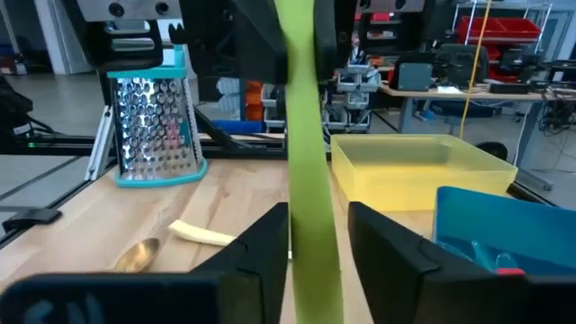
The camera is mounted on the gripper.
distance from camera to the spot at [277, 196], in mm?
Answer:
470 mm
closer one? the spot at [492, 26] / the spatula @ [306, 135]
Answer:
the spatula @ [306, 135]
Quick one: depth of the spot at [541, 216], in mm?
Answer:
330 mm
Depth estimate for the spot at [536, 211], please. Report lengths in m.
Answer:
0.331 m
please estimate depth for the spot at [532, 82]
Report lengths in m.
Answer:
2.322 m
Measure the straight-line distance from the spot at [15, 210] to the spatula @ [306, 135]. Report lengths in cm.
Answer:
265.5 cm
